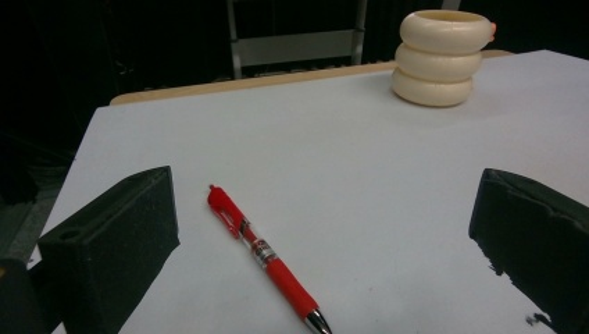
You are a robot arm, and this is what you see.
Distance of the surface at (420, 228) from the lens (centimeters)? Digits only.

21.8

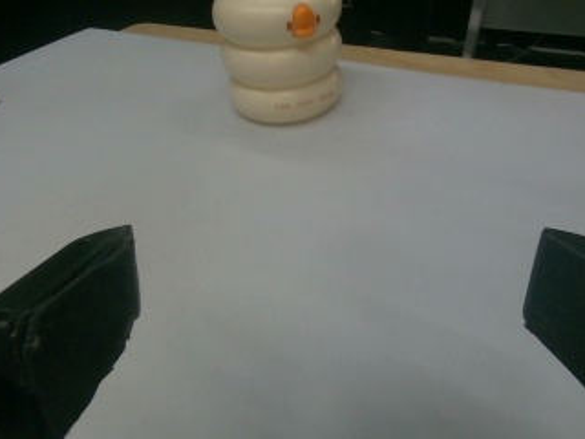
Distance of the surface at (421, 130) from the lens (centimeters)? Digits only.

31.9

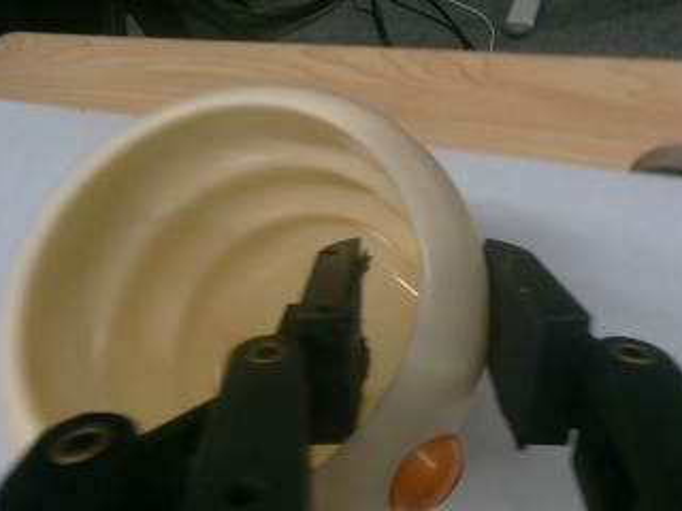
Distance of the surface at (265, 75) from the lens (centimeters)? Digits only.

31.6

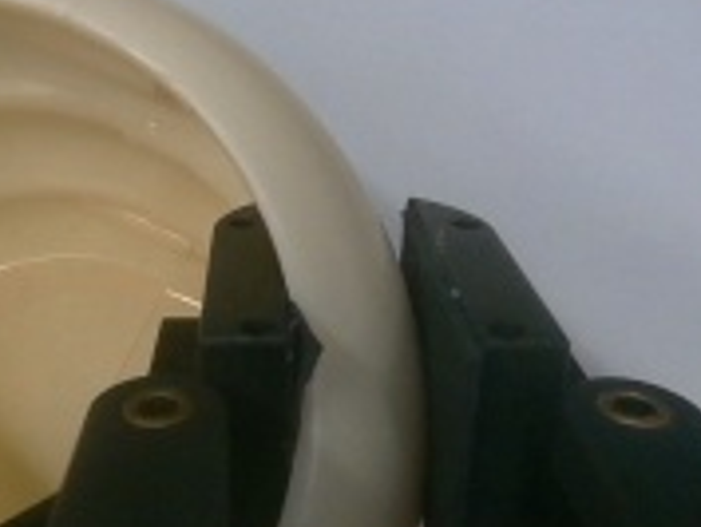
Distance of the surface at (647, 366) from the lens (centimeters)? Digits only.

19.8

